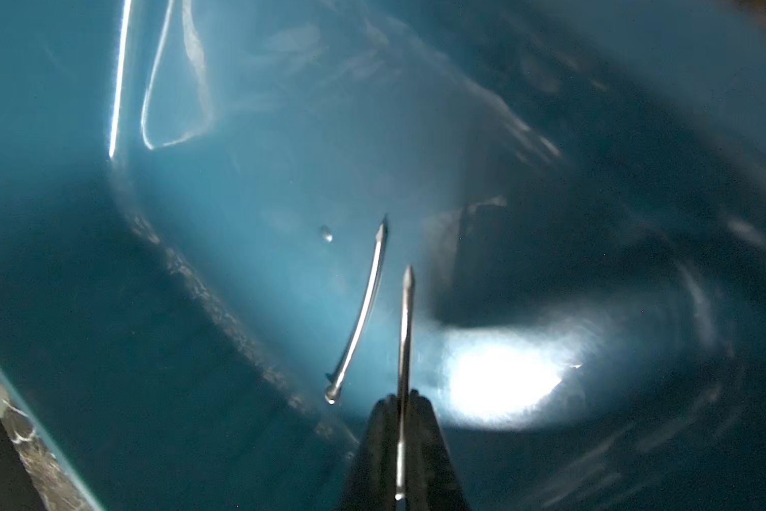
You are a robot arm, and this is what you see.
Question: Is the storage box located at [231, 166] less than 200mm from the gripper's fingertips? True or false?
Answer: True

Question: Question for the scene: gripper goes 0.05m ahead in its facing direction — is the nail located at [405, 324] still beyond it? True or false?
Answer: False

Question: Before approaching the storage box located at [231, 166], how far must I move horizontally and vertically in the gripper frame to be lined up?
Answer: Left by 65mm, up by 45mm

